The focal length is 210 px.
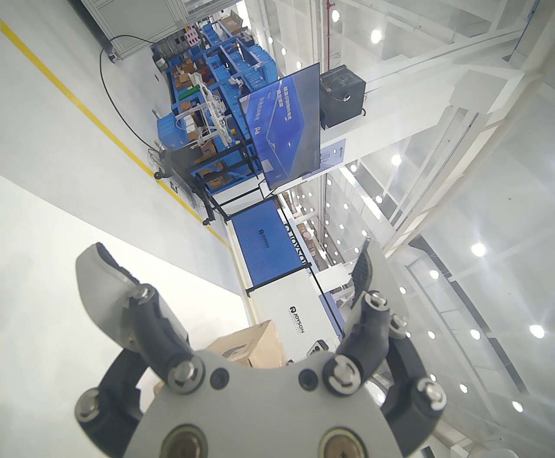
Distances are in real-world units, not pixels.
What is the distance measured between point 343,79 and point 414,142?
227.7cm

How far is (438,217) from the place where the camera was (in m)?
4.927

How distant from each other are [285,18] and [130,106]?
188.92 inches

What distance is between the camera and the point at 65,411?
0.178 metres

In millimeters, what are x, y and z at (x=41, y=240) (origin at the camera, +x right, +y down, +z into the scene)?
(-272, 9, 234)

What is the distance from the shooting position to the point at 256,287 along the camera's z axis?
336.3cm

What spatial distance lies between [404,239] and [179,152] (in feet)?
20.341

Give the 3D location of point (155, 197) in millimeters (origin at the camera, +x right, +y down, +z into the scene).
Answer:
(-1011, -323, 1887)

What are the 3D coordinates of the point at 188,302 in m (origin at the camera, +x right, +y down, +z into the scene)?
(-0.190, 0.172, 0.511)

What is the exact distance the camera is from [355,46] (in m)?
4.104

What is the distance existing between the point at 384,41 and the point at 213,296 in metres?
5.375

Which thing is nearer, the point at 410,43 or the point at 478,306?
the point at 410,43

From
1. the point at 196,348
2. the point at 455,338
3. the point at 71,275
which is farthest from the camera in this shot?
the point at 455,338

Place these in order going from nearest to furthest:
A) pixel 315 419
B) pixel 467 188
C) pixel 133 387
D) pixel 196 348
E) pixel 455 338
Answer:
pixel 315 419 → pixel 133 387 → pixel 196 348 → pixel 467 188 → pixel 455 338

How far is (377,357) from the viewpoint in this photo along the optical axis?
6.5 cm

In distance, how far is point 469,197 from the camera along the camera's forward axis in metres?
4.098

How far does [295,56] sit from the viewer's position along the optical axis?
495.5 centimetres

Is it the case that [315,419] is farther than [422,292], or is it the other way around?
[422,292]

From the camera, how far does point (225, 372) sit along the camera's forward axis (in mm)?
60

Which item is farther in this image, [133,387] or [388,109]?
[388,109]

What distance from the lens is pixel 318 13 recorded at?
3.905 metres

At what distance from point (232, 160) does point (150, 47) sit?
3233 millimetres

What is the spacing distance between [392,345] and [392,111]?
4117 mm
